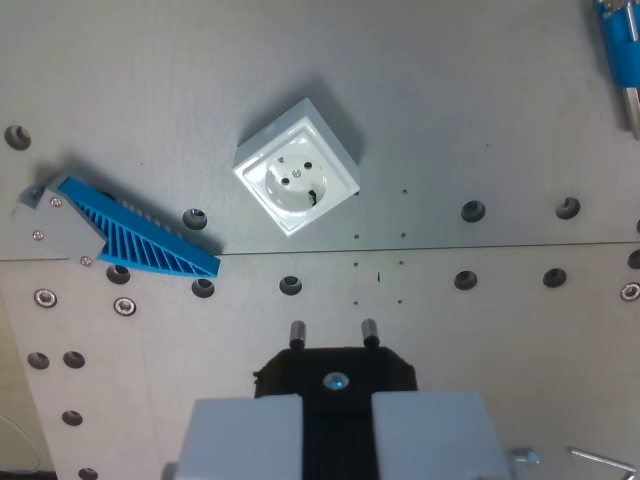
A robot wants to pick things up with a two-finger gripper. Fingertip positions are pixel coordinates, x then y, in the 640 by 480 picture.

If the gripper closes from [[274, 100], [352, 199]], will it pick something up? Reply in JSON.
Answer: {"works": true}

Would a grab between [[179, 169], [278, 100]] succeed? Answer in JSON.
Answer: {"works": false, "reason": "slips"}

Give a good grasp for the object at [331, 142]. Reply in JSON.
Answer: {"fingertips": [[249, 198], [347, 129]]}

